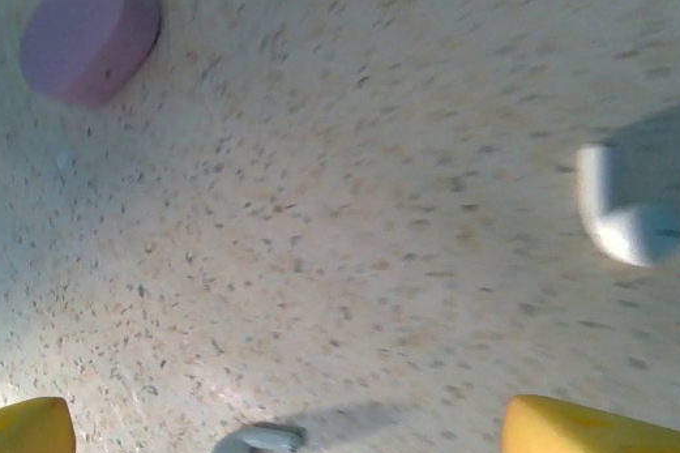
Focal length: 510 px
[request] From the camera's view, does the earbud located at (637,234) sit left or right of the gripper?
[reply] Right.
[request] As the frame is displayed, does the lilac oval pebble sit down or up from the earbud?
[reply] Up.
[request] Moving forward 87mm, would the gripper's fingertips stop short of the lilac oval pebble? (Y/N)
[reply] Y.
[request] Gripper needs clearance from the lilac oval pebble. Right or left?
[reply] Right.
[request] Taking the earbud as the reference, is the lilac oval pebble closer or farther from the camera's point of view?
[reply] Farther.
